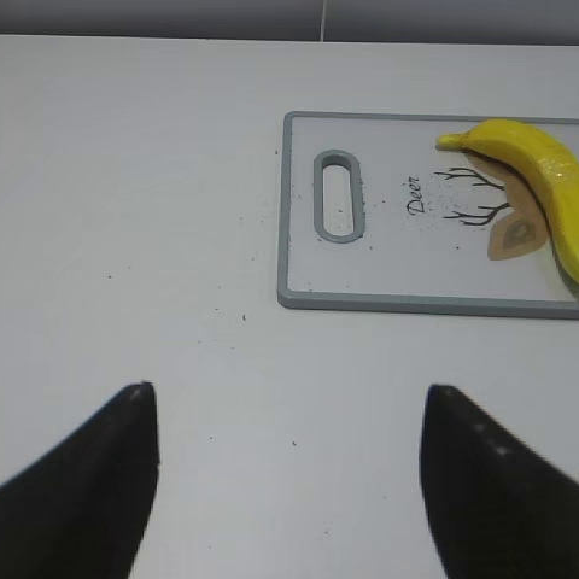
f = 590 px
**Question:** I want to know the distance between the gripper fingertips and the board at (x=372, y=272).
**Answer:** ~32.9 cm

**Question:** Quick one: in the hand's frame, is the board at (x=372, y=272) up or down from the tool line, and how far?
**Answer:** down 8.2 cm

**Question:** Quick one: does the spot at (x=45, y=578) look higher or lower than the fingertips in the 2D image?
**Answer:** lower

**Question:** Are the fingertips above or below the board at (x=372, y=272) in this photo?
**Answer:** below

